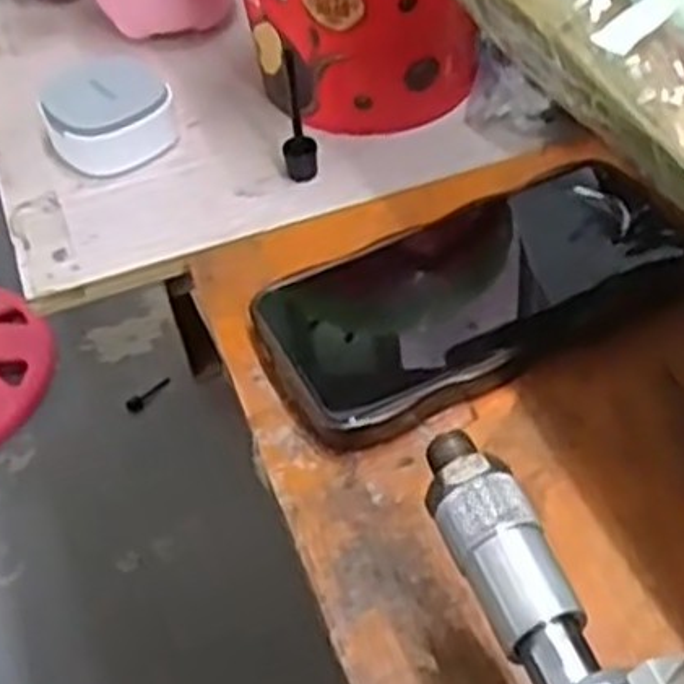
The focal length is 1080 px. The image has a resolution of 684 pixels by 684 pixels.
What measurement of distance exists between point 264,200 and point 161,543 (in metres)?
0.780

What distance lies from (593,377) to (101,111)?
0.788ft

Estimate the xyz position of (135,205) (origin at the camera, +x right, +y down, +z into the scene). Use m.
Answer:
(-0.089, -0.059, 0.473)

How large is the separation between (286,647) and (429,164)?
31.28 inches

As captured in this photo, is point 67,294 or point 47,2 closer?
point 67,294

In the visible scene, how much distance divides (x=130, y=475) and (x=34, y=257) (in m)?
0.807

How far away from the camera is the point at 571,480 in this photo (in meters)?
0.357

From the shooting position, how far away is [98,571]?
118.2cm

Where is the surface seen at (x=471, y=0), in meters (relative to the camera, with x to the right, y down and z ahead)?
(0.042, -0.111, 0.342)

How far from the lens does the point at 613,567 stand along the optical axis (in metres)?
0.339

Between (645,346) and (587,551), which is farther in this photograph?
(645,346)

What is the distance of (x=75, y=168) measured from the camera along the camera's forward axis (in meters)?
0.492

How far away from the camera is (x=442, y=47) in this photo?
463mm

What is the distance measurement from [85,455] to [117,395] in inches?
3.67

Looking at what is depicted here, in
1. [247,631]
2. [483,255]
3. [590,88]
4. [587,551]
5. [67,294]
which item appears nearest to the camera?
[590,88]

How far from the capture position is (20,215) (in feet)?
1.581

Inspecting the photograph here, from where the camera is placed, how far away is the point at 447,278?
0.574 metres

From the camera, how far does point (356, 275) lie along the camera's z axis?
552mm

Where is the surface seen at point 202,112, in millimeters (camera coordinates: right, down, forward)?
(-66, -109, 513)

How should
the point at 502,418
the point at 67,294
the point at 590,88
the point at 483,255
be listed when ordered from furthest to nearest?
the point at 483,255
the point at 67,294
the point at 502,418
the point at 590,88

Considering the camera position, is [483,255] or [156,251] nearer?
[156,251]

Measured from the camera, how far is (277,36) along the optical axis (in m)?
0.471

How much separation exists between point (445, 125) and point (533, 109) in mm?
42
